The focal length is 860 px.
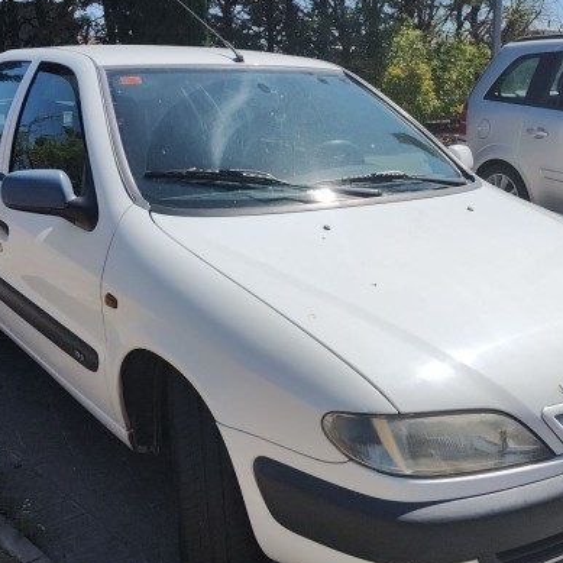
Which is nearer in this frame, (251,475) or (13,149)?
(251,475)

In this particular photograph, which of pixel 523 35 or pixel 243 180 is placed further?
pixel 523 35

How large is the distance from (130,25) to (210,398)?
50.9 feet

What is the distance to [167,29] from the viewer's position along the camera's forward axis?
52.9 feet

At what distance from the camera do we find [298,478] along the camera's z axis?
220cm

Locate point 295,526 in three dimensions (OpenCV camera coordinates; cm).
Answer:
(4, 64, 225)

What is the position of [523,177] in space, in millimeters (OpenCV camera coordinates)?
(1961, -845, 6921)

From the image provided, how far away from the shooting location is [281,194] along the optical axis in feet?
10.3

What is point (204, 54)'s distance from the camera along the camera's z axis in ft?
12.8

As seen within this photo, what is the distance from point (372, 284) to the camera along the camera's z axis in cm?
253

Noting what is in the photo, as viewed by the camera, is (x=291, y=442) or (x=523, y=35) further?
(x=523, y=35)

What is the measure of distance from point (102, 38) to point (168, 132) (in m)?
15.5

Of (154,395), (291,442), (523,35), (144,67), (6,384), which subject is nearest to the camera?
(291,442)

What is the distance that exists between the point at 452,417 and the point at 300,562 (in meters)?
0.60

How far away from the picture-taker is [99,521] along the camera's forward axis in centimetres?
321

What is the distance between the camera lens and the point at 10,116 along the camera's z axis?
410cm

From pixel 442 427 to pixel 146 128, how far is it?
173cm

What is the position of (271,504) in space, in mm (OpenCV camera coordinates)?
(-26, 595, 2298)

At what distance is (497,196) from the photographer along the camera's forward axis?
3545 mm

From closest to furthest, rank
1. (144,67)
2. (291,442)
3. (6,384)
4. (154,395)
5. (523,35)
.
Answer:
(291,442) → (154,395) → (144,67) → (6,384) → (523,35)

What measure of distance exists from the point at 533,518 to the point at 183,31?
15.0m

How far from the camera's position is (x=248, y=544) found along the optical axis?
2.66 meters

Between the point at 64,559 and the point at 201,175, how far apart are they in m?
1.42
